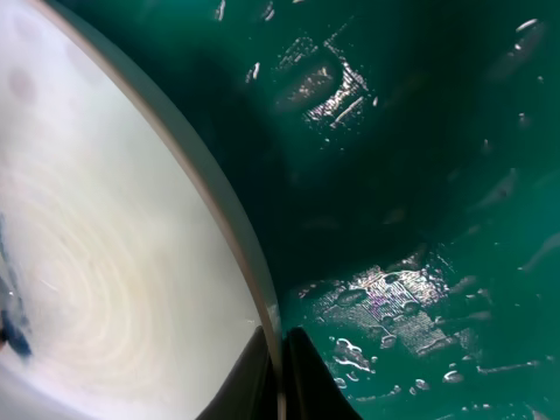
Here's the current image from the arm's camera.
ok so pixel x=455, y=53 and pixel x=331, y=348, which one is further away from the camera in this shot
pixel x=331, y=348
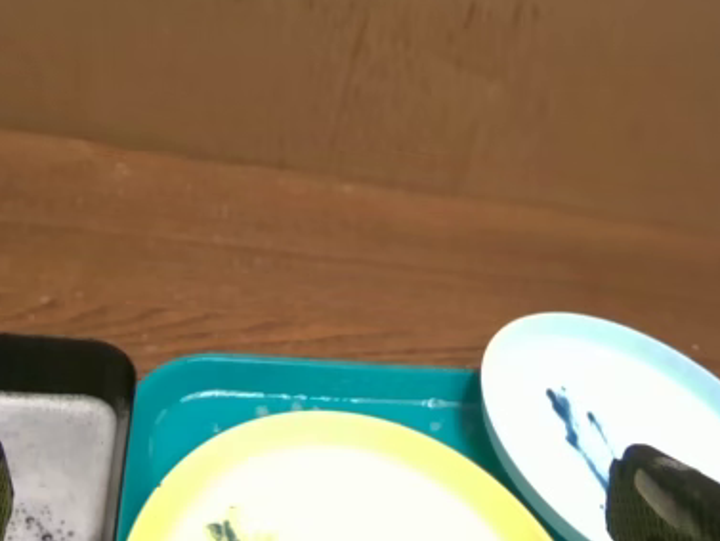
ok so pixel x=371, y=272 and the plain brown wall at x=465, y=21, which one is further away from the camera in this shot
the plain brown wall at x=465, y=21
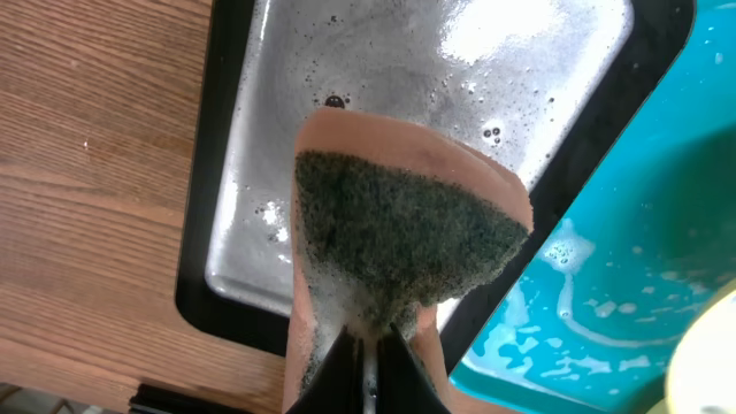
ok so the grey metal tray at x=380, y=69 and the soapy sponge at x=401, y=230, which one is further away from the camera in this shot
the grey metal tray
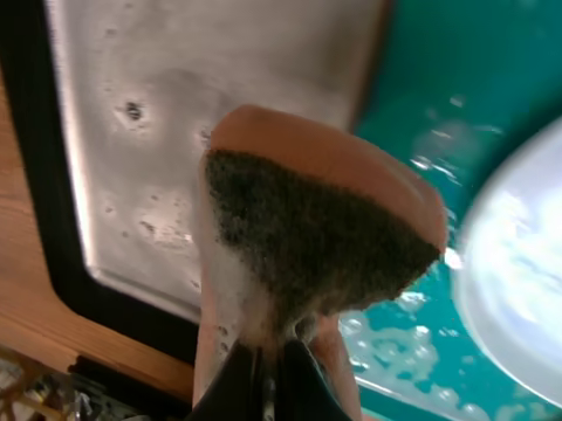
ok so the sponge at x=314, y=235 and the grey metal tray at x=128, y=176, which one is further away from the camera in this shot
the grey metal tray
